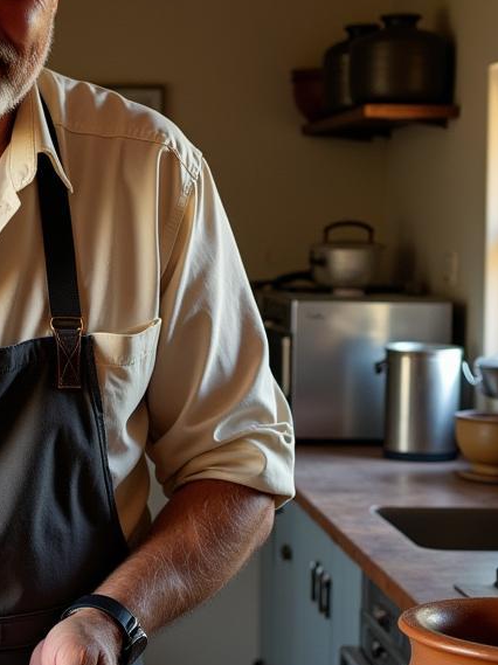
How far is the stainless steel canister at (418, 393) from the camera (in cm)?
425.8
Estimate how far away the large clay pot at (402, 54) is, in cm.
463.3
